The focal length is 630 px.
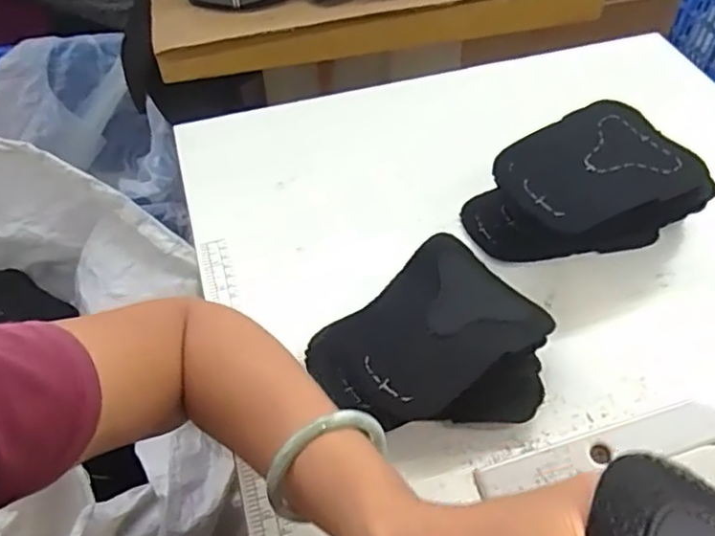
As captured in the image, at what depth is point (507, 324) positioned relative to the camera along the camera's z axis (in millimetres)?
414

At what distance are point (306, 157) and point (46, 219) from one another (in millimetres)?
363

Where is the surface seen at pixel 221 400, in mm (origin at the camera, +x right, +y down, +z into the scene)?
(-71, 69, 325)

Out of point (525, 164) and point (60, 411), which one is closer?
point (60, 411)

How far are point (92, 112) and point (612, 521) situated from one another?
1066 millimetres

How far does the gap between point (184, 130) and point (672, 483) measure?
514 mm

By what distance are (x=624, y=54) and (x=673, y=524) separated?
557mm

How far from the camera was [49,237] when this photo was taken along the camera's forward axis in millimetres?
728

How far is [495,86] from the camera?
61.3 centimetres

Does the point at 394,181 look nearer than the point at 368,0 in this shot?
Yes

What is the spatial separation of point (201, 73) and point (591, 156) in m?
0.460

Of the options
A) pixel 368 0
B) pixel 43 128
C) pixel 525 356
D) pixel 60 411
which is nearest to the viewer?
pixel 60 411

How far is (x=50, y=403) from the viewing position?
0.880 ft

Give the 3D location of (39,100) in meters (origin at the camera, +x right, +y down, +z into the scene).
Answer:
(-0.530, -0.279, 1.024)

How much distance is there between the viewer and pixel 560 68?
633 mm

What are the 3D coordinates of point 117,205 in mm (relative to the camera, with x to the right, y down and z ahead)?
(-273, -71, 702)

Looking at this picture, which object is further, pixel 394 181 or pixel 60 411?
pixel 394 181

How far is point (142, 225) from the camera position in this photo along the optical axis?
2.285 ft

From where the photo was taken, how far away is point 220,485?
22.02 inches

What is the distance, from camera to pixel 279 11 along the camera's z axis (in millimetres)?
707

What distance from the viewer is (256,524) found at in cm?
37.7

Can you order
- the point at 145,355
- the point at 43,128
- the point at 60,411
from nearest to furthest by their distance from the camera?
the point at 60,411 → the point at 145,355 → the point at 43,128

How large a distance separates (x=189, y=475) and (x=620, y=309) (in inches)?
15.31
